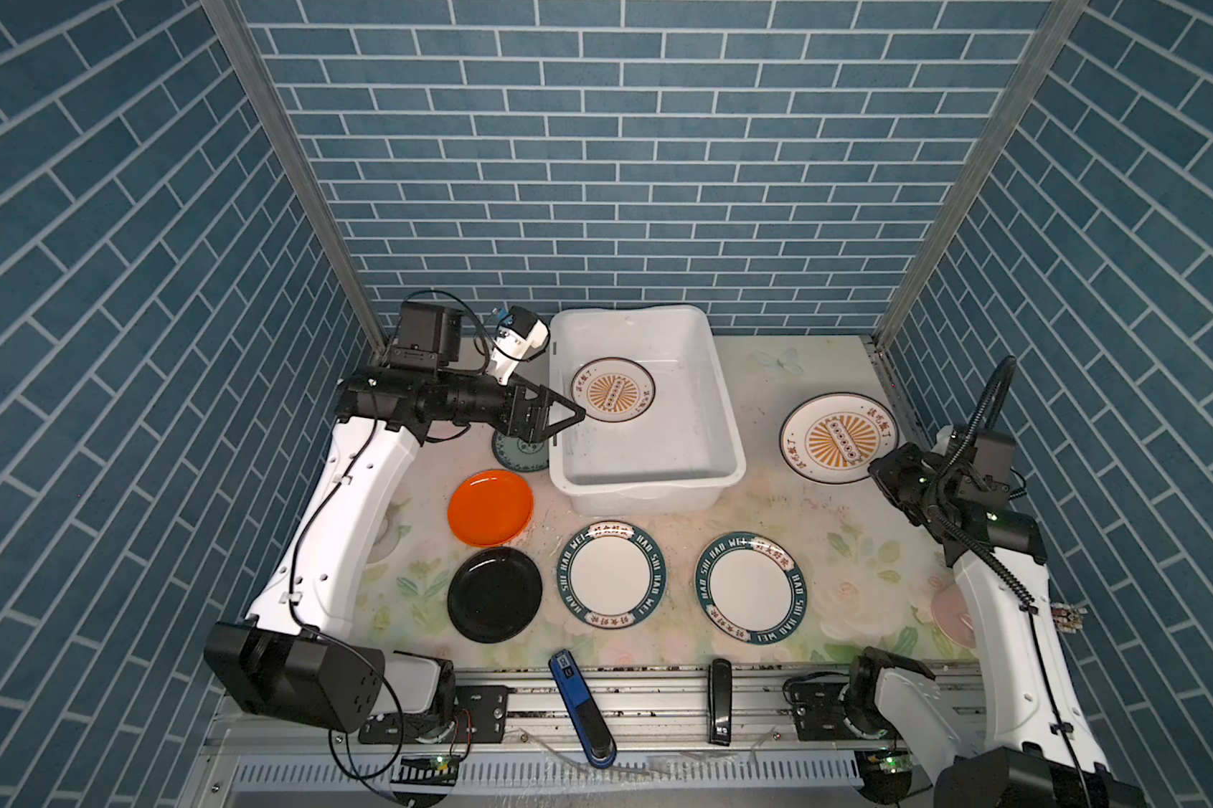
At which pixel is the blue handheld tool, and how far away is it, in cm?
(581, 710), 73.3 cm
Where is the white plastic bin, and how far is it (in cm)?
(657, 436), 105.9 cm
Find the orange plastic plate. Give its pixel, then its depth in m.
(487, 507), 0.955 m
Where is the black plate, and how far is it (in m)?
(494, 595), 0.848 m
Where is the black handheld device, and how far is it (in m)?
(720, 678), 0.748 m
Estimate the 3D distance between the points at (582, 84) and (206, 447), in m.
0.775
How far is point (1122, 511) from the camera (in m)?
0.690
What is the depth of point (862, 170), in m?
0.964
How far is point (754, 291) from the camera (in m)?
1.174
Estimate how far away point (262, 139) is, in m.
0.872
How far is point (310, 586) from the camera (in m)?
0.406
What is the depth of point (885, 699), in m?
0.631
